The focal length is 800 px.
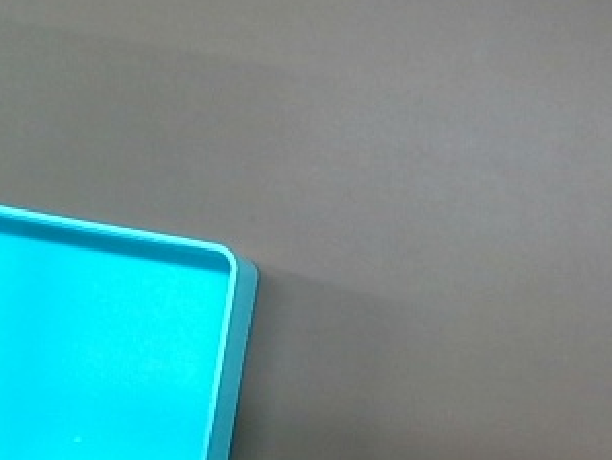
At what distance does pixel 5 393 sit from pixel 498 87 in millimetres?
432

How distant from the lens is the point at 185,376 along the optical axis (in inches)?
24.01

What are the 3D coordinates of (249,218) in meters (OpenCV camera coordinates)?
(-0.040, -0.007, 0.608)

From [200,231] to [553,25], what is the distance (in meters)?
0.301

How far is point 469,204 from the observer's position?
1.912 ft

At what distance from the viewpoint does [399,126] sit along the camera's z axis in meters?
0.594

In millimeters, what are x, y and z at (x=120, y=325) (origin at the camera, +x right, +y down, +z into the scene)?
(-136, 72, 620)

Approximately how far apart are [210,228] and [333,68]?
0.149 meters

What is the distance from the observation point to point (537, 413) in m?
0.566

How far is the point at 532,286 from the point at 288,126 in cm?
21.6

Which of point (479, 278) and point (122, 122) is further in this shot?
point (122, 122)

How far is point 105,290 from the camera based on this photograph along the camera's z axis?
622mm

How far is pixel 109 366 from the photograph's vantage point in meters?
0.619

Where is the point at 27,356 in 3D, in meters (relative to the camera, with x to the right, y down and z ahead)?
(-0.205, 0.096, 0.629)

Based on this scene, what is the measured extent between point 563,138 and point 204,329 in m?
0.302

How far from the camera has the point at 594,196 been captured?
56.8 cm

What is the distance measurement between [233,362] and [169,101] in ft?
0.666

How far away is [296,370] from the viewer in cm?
59.7

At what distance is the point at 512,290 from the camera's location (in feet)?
1.884

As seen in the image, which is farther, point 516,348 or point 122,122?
point 122,122
